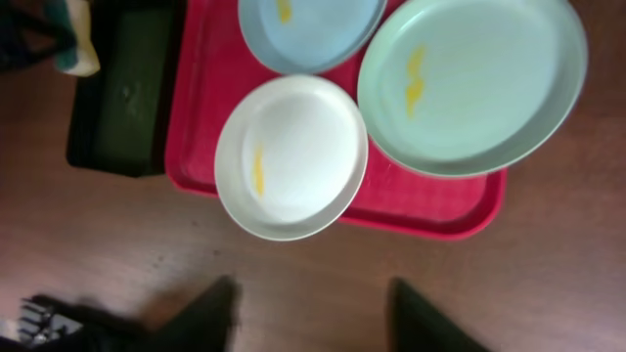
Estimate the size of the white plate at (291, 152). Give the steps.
Actual size: about 18.4 cm
Opposite edges: (291, 76), (291, 239)
Size in pixels = 239 - 76 = 163 px
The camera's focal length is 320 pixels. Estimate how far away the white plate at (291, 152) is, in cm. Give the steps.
Depth = focal length * actual size / size in pixels = 320 * 18.4 / 163 = 36.1 cm
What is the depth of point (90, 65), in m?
0.435
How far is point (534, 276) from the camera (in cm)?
27.7
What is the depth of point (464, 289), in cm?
29.8
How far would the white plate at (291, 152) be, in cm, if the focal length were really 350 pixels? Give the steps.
Depth = focal length * actual size / size in pixels = 350 * 18.4 / 163 = 39.5 cm
